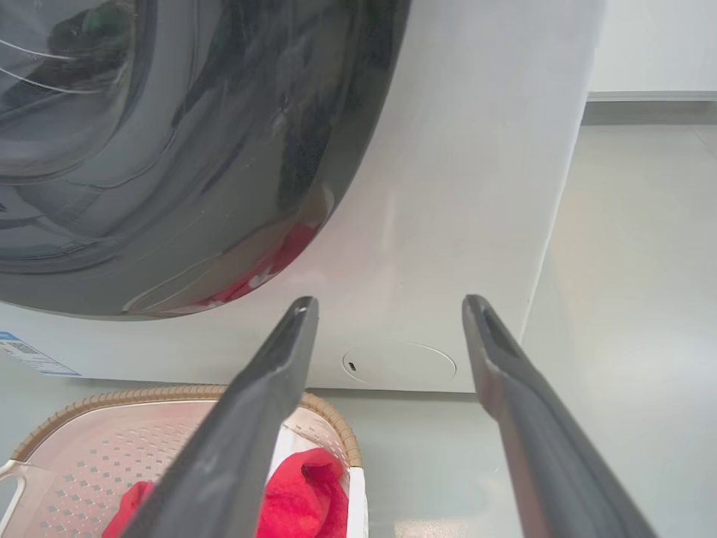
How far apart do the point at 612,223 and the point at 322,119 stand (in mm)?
620

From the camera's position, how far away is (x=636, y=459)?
334 millimetres

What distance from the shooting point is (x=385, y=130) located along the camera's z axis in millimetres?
194

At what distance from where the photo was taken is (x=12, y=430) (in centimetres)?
54.0

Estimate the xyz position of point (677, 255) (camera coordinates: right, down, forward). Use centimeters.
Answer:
(49.6, -2.3, 51.3)

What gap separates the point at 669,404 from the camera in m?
0.365

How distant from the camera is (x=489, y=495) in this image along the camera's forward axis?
347 mm

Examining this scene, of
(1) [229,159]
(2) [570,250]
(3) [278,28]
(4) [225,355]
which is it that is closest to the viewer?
(3) [278,28]

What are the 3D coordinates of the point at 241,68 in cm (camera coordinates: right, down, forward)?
(-4.9, -8.6, 17.0)

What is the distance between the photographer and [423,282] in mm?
274

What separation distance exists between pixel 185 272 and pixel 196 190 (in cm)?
6.4

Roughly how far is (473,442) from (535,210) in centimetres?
29.1

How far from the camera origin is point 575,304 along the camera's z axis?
1.618 feet

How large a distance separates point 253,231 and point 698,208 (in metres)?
0.749

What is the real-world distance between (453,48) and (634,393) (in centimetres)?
43.3

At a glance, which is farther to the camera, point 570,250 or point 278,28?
point 570,250

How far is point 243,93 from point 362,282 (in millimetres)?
148

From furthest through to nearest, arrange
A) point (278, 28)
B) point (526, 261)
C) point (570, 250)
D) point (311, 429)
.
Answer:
point (570, 250)
point (311, 429)
point (526, 261)
point (278, 28)

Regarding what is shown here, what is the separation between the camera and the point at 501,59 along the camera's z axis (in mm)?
164

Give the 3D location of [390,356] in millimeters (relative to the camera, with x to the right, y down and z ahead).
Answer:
(31, 85, 355)

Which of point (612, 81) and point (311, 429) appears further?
point (612, 81)

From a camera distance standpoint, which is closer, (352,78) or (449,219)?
(352,78)

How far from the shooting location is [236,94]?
177 millimetres
